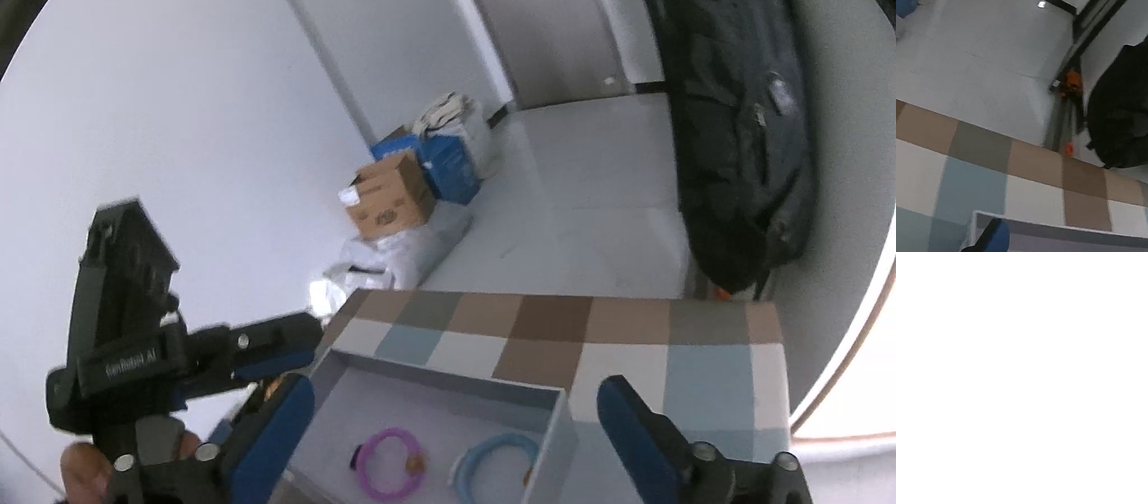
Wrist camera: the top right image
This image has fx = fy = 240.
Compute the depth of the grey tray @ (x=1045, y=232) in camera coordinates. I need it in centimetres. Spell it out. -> Sixteen centimetres.
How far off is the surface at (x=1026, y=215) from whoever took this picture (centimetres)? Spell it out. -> Twenty-two centimetres.
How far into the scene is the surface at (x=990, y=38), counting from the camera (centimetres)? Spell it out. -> One hundred twenty-seven centimetres.
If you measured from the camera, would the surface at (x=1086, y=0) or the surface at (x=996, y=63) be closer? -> The surface at (x=996, y=63).
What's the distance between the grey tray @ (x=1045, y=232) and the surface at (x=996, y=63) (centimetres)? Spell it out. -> One hundred six centimetres.
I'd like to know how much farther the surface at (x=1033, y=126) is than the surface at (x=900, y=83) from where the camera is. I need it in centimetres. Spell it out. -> Fourteen centimetres.
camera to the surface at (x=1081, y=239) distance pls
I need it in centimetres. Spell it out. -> Seventeen centimetres.
